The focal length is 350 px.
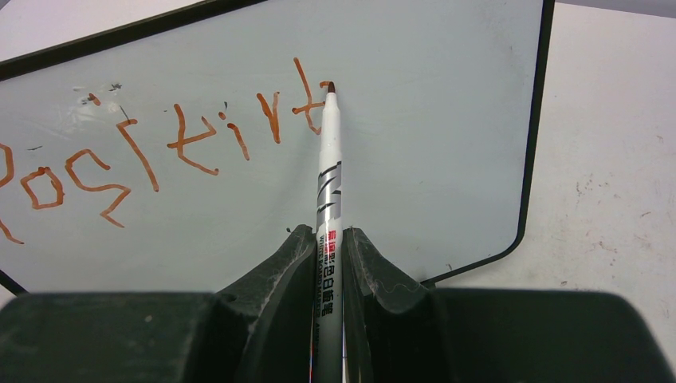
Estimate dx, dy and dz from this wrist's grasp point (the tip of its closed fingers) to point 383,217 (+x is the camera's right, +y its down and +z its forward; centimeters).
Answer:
(3.2, -0.2, 5.9)

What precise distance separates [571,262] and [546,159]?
9.5 cm

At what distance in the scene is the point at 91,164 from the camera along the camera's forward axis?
0.151m

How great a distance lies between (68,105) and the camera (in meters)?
0.136

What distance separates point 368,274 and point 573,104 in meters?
0.354

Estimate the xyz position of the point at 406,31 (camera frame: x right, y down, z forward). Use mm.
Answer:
(31, -69, 149)

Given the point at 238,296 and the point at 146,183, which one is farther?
the point at 146,183

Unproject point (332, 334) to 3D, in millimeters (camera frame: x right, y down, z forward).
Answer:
(-1, 45, 108)

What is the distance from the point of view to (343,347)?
0.361 feet

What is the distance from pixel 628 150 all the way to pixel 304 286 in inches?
14.06

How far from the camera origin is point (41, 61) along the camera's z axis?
12.7 centimetres

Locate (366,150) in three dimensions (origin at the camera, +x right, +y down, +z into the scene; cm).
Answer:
(1.6, -2.1, 17.9)

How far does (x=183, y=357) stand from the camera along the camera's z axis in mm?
28

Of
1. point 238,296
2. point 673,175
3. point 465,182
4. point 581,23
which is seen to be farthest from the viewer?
point 581,23

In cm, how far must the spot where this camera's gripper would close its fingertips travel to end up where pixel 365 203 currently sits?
5.4

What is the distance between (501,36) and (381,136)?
0.236 ft

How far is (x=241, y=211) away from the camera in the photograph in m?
0.183

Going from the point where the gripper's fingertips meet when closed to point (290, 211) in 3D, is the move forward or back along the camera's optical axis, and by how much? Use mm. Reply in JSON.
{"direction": "forward", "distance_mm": 41}

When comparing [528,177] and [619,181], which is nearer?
[528,177]

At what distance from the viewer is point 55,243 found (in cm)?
16.8

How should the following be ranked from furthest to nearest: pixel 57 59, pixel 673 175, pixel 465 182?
pixel 673 175
pixel 465 182
pixel 57 59

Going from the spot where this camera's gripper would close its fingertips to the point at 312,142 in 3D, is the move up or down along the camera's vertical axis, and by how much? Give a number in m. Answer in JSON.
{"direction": "up", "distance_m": 0.042}

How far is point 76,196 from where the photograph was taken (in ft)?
0.518

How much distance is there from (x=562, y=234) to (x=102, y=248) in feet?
1.067

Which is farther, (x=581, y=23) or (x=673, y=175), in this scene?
(x=581, y=23)

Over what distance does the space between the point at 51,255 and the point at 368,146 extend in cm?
16.9

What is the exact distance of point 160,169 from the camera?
0.525 feet
